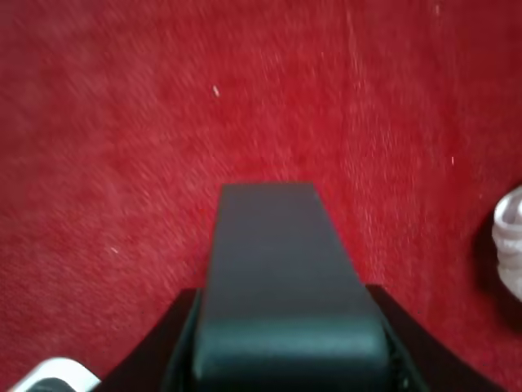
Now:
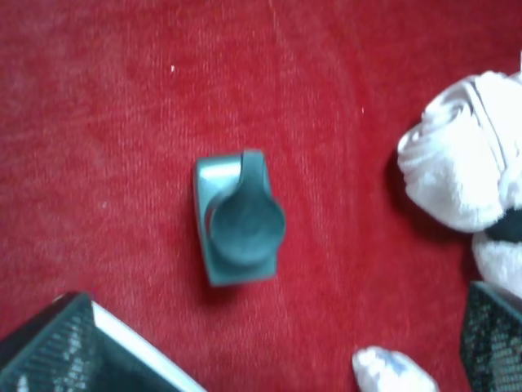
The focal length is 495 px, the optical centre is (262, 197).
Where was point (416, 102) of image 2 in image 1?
[520, 158]
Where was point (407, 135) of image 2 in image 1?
[508, 201]
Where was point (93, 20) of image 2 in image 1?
[124, 23]
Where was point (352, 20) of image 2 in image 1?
[451, 46]
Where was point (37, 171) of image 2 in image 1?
[40, 203]
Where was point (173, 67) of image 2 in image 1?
[216, 89]
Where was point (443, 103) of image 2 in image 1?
out of view
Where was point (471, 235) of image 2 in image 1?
out of view
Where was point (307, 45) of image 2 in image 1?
[388, 73]
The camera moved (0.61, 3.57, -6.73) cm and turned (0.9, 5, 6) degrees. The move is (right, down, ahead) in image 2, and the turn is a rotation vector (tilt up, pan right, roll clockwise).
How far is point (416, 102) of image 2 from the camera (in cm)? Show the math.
In image 1: (520, 158)
Lens distortion: small
Without the rotation = (520, 158) rotated by (-0.9, -5, -6) degrees = (462, 144)
Disparity in x = 462 − 416 = 46 px
Pixels from centre = 462 − 262 = 200 px
Depth = (focal length × move right − pixels from centre × move ahead) / disparity = (495 × 0.61 − 200 × (-6.73)) / 46 = (301.95 − (-1346)) / 46 = 1647.95 / 46 = 35.8 cm
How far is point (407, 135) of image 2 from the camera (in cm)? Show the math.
In image 1: (508, 201)
Lens distortion: small
Without the rotation = (508, 201) rotated by (-0.9, -5, -6) degrees = (456, 186)
Disparity in y = 186 − 135 = 51 px
Pixels from centre = 186 − 197 = -11 px
Depth = (focal length × move down − pixels from centre × move ahead) / disparity = (495 × 3.57 − (-11) × (-6.73)) / 51 = (1767.15 − 74.03) / 51 = 1693.12 / 51 = 33.2 cm
